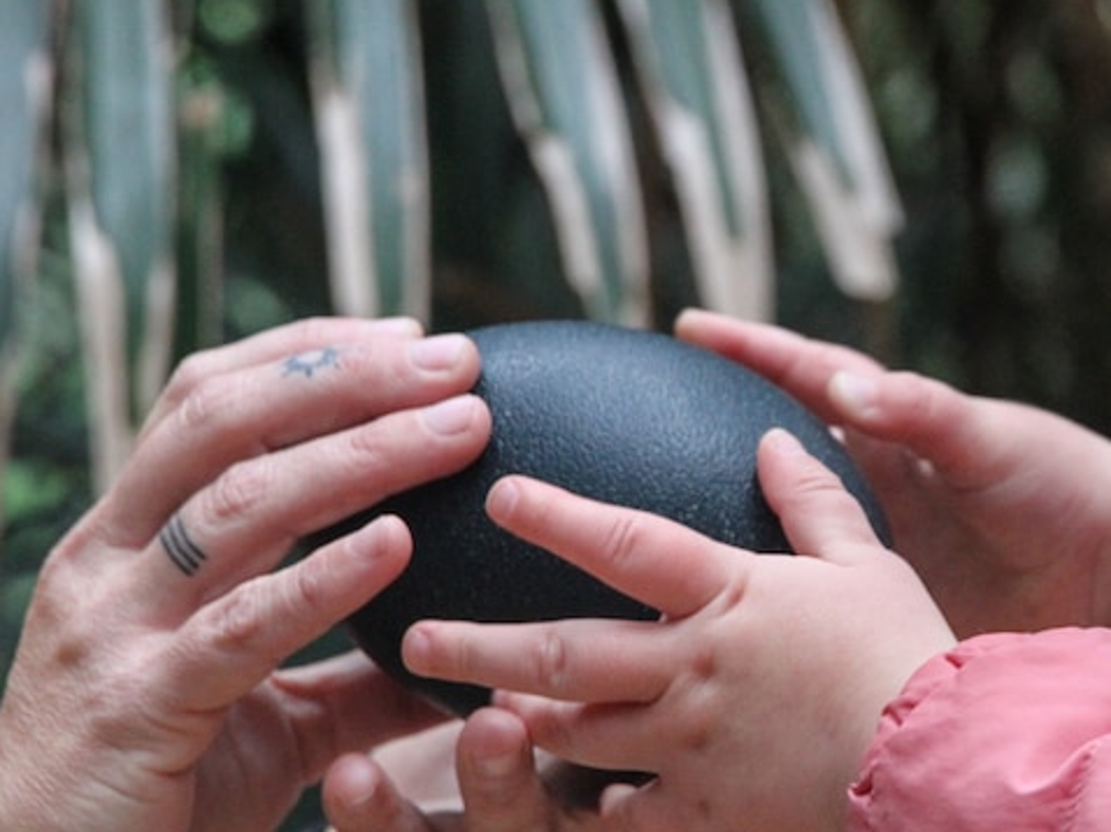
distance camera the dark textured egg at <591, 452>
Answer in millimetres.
approx. 702 mm
